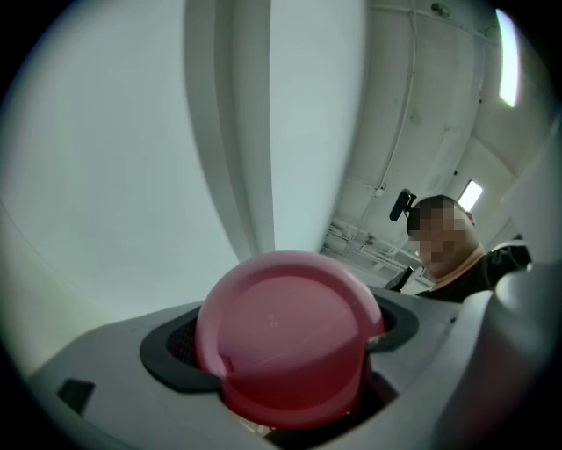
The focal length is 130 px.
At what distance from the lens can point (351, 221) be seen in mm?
2168

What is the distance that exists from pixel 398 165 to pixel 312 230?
1.566 m

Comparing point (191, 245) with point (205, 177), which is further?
point (191, 245)

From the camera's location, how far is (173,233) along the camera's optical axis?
0.375 meters

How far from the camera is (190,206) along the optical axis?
0.398 meters

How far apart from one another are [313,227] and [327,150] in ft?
2.386

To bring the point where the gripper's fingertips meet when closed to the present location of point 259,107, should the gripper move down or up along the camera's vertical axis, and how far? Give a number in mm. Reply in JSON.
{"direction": "up", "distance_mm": 379}

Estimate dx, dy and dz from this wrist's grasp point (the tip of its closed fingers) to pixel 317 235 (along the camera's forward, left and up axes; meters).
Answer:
(1.598, -0.438, -0.105)

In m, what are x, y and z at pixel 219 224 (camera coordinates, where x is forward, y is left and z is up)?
(0.541, 0.279, -0.002)

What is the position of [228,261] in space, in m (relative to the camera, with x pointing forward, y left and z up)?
(0.693, 0.304, -0.209)

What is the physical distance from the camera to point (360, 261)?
8.745ft

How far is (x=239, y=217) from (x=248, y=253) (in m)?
0.306

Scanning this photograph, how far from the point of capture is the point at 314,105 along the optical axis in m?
0.432

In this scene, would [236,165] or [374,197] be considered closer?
[236,165]

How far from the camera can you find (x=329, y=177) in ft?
3.431

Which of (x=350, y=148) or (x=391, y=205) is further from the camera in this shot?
(x=391, y=205)

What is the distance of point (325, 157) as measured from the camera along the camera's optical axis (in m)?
0.771

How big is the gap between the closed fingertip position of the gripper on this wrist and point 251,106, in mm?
458

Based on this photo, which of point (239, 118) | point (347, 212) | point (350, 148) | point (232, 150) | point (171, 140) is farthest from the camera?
point (347, 212)

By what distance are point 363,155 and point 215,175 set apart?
71.32 inches

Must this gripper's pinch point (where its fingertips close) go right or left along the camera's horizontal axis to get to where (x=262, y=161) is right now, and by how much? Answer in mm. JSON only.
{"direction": "left", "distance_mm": 79}

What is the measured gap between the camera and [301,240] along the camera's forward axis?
1127 mm

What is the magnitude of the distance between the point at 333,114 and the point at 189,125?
720 mm

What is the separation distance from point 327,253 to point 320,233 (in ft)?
4.169

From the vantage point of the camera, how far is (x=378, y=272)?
8.064ft

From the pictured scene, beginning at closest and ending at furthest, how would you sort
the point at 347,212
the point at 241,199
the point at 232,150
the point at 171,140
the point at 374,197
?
the point at 171,140
the point at 232,150
the point at 241,199
the point at 374,197
the point at 347,212

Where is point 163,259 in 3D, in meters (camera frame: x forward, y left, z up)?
(0.370, 0.426, -0.127)
